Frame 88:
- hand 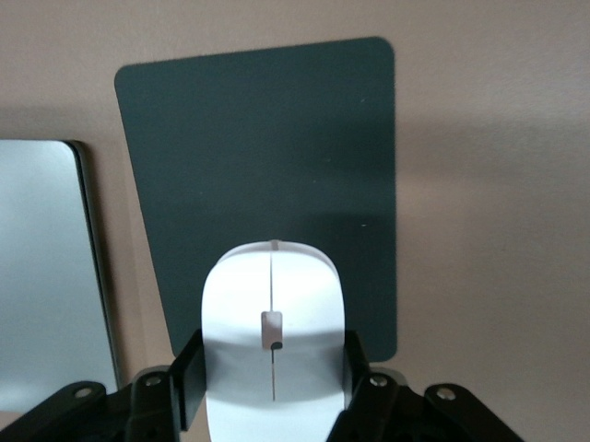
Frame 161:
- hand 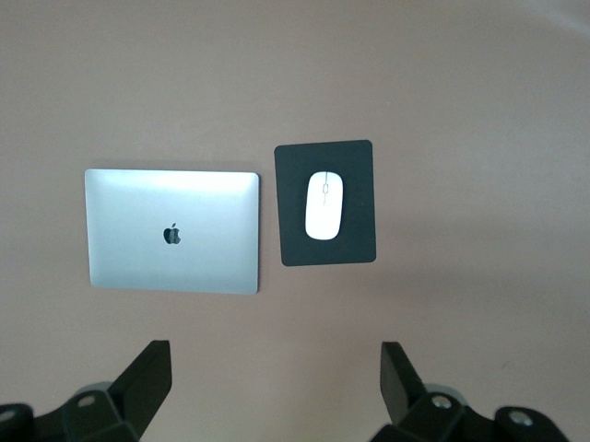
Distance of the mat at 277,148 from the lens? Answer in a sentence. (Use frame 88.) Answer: The z-distance from the camera to the mat at 277,148 is 0.214 m.
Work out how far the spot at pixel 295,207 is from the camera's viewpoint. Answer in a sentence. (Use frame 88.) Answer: The scene depth at the spot at pixel 295,207 is 0.223 m.
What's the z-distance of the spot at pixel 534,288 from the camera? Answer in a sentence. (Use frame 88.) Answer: The spot at pixel 534,288 lies at roughly 0.229 m from the camera.
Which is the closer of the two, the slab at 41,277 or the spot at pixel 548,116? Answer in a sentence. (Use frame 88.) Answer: Of the two, the slab at 41,277 and the spot at pixel 548,116, the one nearest the camera is the spot at pixel 548,116.
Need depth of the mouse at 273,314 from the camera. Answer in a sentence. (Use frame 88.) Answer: Looking through the camera, the mouse at 273,314 is about 0.133 m away.
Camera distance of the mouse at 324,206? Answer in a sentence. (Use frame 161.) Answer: Seen from the camera, the mouse at 324,206 lies at a depth of 0.593 m.
